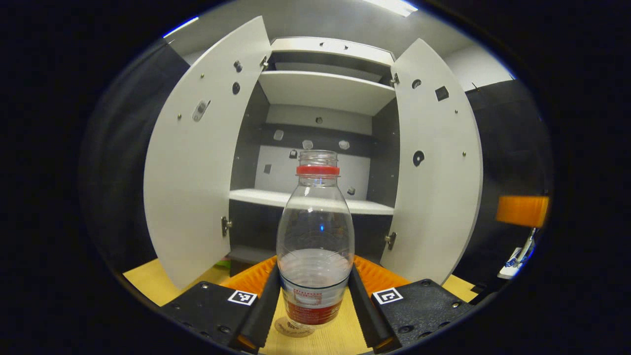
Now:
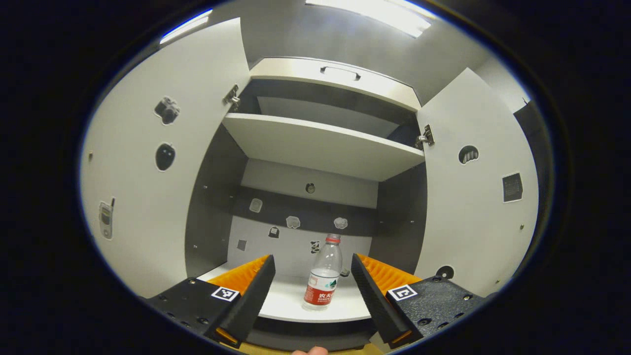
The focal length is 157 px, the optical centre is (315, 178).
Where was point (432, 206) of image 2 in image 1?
[401, 120]
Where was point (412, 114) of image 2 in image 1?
[388, 68]
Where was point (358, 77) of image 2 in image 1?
[346, 47]
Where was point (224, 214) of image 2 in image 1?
[254, 145]
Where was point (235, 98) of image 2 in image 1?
[265, 63]
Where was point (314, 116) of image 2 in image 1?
[318, 72]
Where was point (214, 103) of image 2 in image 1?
[254, 66]
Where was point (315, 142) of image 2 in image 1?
[320, 85]
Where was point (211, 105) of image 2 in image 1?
[252, 68]
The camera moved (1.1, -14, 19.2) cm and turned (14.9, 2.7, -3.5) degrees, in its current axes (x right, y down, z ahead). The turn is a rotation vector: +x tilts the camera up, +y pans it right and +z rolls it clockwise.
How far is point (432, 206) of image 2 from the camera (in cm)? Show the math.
Match in image 1: (401, 120)
Lens distortion: too large to triangulate
Estimated depth ~ 25.4 cm
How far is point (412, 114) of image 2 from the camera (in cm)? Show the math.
Match in image 1: (388, 68)
Lens distortion: too large to triangulate
Estimated depth ~ 35.7 cm
